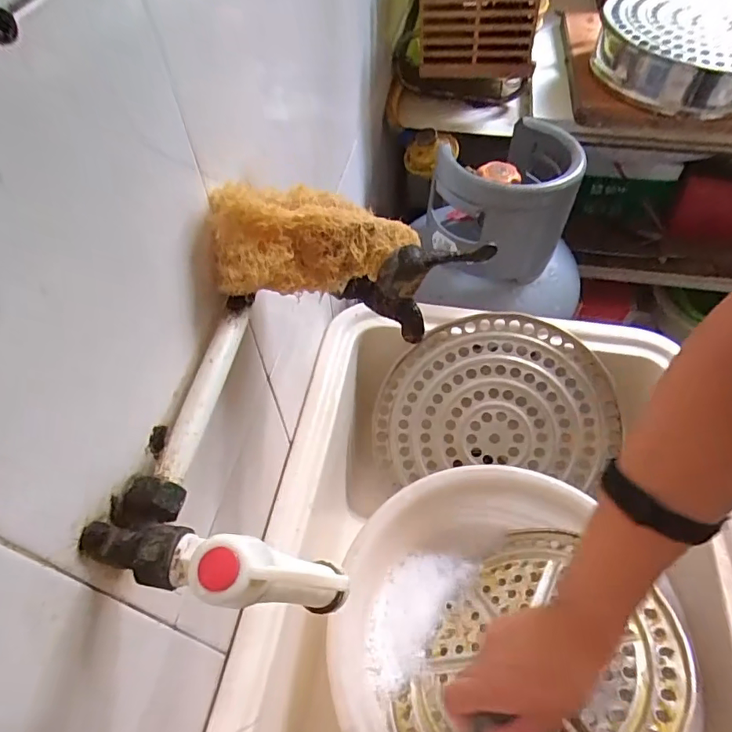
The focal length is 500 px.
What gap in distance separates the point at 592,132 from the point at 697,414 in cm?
60.8

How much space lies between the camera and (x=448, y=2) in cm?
70.8

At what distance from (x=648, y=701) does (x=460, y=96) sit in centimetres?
87.9

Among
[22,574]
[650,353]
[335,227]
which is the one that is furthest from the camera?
[650,353]

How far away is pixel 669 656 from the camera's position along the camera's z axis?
17.17 inches

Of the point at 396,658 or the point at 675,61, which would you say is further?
the point at 675,61

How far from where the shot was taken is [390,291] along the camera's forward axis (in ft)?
1.07

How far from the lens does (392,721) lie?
1.655ft

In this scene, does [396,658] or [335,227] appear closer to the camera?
[335,227]

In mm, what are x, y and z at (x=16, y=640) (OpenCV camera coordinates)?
(-131, 103, 189)

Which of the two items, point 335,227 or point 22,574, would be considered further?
point 335,227

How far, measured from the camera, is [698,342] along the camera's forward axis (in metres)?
0.34

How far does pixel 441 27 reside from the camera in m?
0.74

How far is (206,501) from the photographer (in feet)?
1.18

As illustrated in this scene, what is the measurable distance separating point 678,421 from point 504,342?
278 mm

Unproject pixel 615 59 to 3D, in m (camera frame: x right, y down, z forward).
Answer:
(0.395, -0.485, 0.794)

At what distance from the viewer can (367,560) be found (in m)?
0.56

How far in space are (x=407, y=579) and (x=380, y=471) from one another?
0.461ft

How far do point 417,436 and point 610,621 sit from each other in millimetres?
302

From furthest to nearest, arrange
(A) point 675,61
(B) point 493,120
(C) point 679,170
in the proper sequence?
1. (C) point 679,170
2. (B) point 493,120
3. (A) point 675,61

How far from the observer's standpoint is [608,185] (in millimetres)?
1116

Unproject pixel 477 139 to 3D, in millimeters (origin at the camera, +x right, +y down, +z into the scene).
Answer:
(193, -391, 867)

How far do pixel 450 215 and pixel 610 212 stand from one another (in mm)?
613
